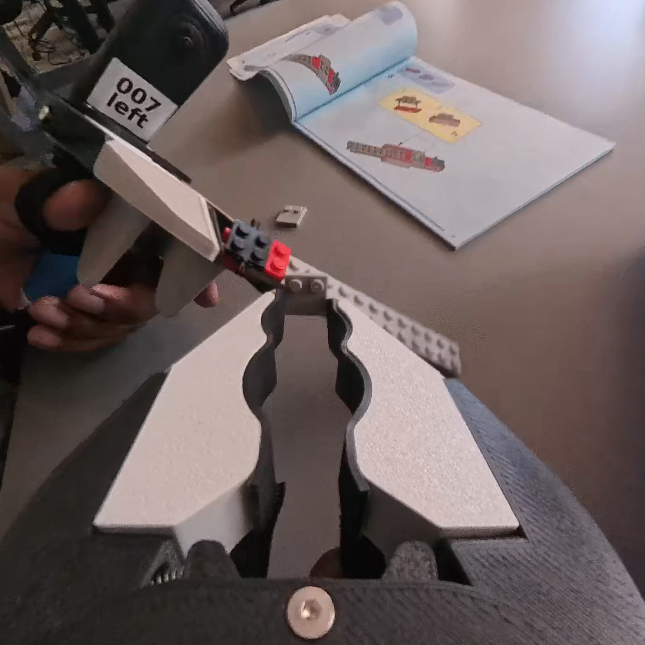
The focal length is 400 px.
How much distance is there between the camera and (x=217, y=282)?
259 millimetres

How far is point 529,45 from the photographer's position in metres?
0.344

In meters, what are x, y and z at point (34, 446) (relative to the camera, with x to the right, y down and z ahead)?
(-0.159, 0.068, 0.214)

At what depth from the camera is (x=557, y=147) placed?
0.268 metres

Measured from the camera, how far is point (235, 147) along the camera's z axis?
1.133 feet

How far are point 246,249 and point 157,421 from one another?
3.19 inches

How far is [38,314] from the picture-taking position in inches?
7.98

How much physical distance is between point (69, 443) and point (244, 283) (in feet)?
0.435

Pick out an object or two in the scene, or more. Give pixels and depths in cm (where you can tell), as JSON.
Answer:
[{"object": "open booklet", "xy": [429, 136], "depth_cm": 30.0}, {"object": "lego build", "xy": [391, 323]}]

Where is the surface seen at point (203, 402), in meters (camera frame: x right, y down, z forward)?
(-0.026, 0.017, 0.086)

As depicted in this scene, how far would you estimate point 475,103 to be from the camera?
0.312 metres

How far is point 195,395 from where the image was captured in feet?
0.287

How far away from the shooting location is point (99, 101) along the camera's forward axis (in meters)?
0.225
